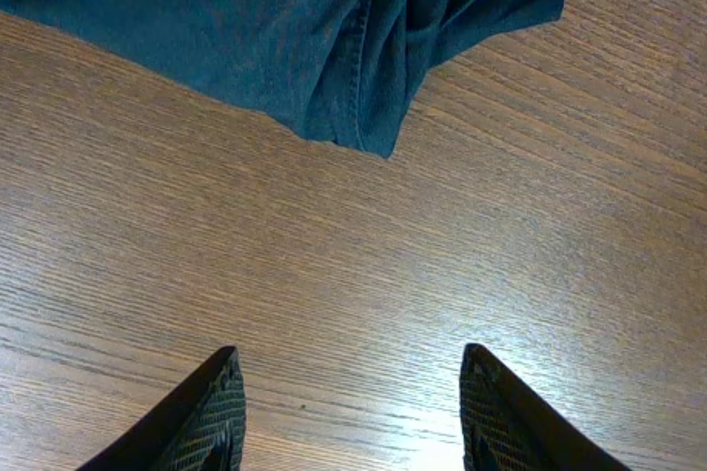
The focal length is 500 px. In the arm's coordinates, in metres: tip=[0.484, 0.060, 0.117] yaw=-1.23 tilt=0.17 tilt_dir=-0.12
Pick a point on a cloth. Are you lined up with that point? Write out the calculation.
Cloth: at (298, 14)
Spot straight below the gripper: (332, 186)
Gap right in the image ≈ -0.011 m
Gap up in the image ≈ 0.068 m
Image right, in the arm's axes = (cos(yaw), sin(yaw)) = (cos(-1.23), sin(-1.23)) = (0.334, -0.942)
Image up, in the arm's axes = (-sin(yaw), cos(yaw)) = (0.942, 0.334)
Move = gap right × image right + gap up × image up = -0.011 × (0.334, -0.942) + 0.068 × (0.942, 0.334) = (0.060, 0.033) m
Goal = tip + move = (0.484, 0.060) + (0.060, 0.033) = (0.544, 0.093) m
Length of the move = √(0.060² + 0.033²) = 0.068 m
Lined up (within 0.02 m)? 0.068 ≥ 0.02, so no
